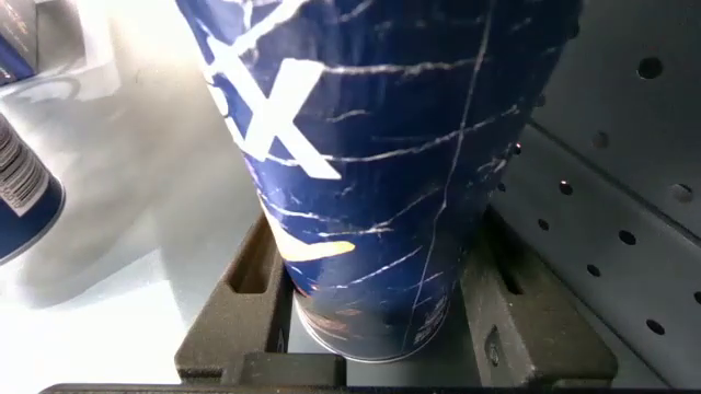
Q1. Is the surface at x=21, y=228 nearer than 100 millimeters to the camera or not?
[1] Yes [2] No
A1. [2]

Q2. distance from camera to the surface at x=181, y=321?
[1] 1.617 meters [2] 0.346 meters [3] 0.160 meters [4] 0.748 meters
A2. [3]

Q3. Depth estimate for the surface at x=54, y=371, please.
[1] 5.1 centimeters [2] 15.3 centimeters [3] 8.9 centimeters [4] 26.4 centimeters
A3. [2]

